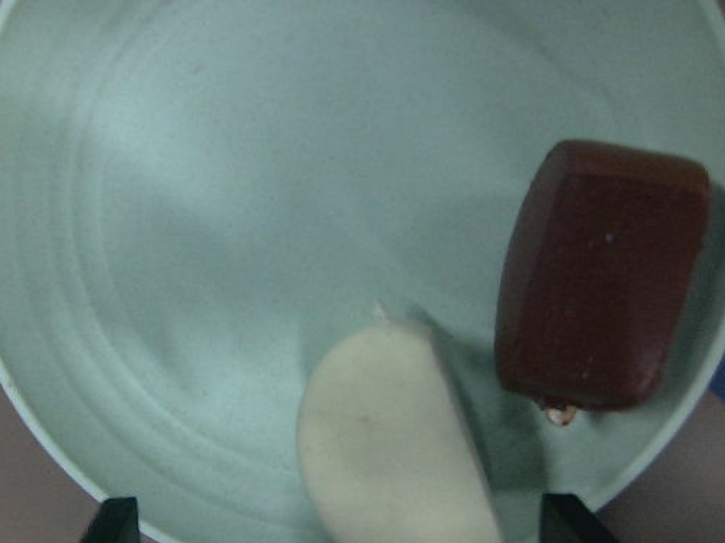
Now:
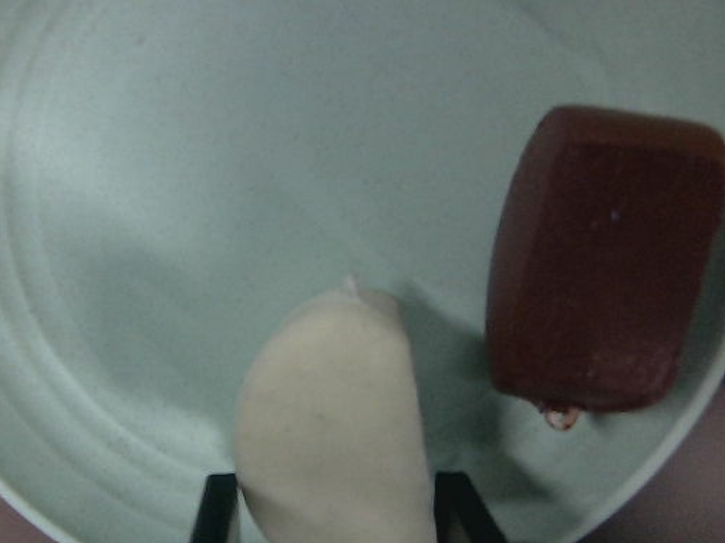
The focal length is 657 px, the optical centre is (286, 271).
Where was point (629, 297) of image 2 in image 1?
[620, 309]
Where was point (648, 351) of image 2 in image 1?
[637, 357]
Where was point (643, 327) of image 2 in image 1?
[632, 336]
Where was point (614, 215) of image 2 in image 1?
[609, 237]
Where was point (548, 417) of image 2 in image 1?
[548, 414]
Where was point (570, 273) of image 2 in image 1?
[570, 286]
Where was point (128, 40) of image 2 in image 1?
[187, 68]
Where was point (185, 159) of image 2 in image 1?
[232, 174]
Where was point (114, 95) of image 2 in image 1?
[172, 116]
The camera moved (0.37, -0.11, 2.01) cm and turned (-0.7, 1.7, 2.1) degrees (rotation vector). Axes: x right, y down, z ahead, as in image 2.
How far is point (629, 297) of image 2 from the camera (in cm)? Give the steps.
In image 1: (620, 309)
Lens distortion: small
Without the rotation = (620, 309) rotated by (0.7, -1.7, -2.1) degrees = (597, 289)
Parallax in x = 597 - 629 = -32 px
Pixels from centre = 597 - 286 = 311 px
Depth = (focal length · move right - pixels from centre · move ahead) / parallax = (657 · 0.37 - 311 · 2.01) / (-32) = (243.09 - 625.11) / (-32) = -382.02 / (-32) = 11.9 cm
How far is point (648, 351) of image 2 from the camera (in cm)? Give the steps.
In image 1: (637, 357)
Lens distortion: small
Without the rotation = (637, 357) rotated by (0.7, -1.7, -2.1) degrees = (615, 335)
Parallax in x = 615 - 648 = -33 px
Pixels from centre = 615 - 286 = 329 px
Depth = (focal length · move right - pixels from centre · move ahead) / parallax = (657 · 0.37 - 329 · 2.01) / (-33) = (243.09 - 661.29) / (-33) = -418.2 / (-33) = 12.7 cm
